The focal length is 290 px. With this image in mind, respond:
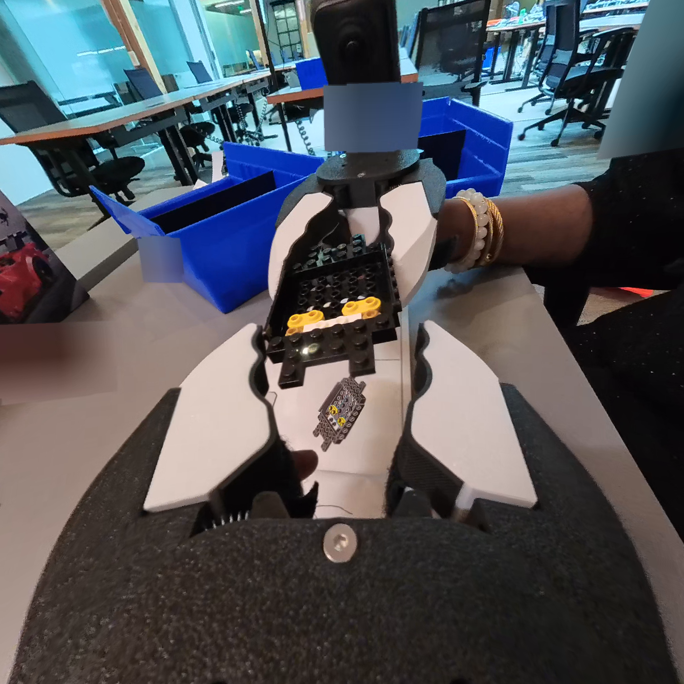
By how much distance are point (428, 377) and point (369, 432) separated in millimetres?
120

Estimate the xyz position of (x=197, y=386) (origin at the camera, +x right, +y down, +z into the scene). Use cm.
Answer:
(-4.5, 1.4, 9.0)

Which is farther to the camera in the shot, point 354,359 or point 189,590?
point 354,359

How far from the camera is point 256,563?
0.05m

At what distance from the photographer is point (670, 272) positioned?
0.30 m

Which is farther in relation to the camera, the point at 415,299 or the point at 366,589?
the point at 415,299

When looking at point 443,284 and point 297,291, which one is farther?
point 443,284

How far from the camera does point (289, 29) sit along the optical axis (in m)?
4.96

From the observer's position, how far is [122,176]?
217.8 centimetres

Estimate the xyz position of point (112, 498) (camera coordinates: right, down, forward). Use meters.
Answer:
(-0.049, 0.033, 0.061)

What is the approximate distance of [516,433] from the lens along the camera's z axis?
0.241ft

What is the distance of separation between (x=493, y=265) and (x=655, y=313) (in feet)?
0.46

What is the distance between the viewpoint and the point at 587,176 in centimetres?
206.8

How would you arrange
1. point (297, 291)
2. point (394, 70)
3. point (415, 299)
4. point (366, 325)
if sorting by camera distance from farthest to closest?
point (415, 299)
point (394, 70)
point (297, 291)
point (366, 325)

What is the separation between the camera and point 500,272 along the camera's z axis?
31.5cm

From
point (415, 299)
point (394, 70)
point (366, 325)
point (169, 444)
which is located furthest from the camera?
point (415, 299)

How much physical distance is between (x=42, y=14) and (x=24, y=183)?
1927mm

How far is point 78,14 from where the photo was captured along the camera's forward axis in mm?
3541

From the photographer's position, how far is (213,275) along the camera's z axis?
0.29 meters

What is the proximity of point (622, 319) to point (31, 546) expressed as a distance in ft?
1.55

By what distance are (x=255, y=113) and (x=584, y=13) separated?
165.52 inches

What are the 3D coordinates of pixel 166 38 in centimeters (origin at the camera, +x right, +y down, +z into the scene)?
(-258.5, -446.8, 423.8)

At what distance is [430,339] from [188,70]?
21.487 ft
